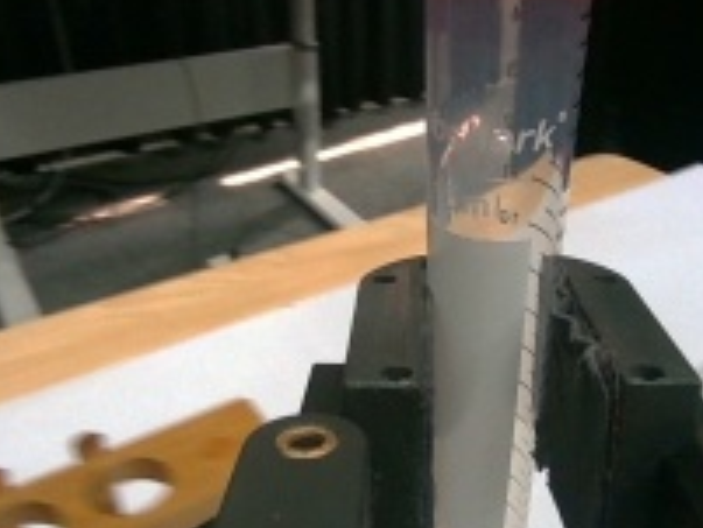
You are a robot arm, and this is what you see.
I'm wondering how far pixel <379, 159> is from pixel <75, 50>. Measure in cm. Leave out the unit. 83.4
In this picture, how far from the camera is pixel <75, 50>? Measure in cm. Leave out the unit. 192.8
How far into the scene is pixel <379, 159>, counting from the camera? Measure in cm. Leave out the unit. 222.2
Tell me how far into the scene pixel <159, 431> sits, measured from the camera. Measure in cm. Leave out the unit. 23.5
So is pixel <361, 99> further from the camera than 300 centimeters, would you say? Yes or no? No.
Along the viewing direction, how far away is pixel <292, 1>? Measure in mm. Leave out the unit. 1745
